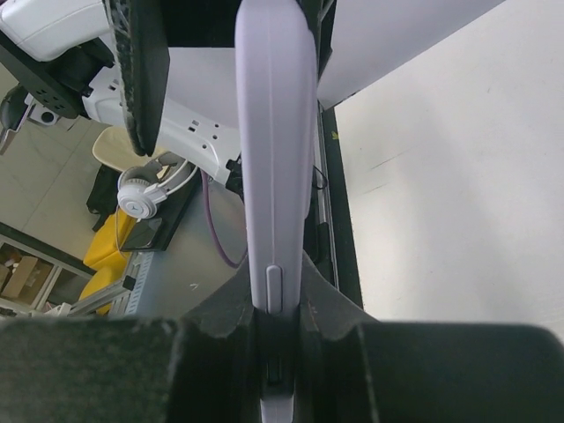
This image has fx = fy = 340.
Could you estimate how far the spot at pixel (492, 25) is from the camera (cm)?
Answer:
50.2 centimetres
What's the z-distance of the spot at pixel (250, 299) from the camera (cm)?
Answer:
9.0 centimetres
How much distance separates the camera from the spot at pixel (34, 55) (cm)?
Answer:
35.0 centimetres
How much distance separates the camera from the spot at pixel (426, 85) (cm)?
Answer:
52.2 centimetres
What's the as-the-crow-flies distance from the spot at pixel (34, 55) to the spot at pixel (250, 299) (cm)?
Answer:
40.4 centimetres
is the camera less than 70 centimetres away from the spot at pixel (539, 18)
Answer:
yes
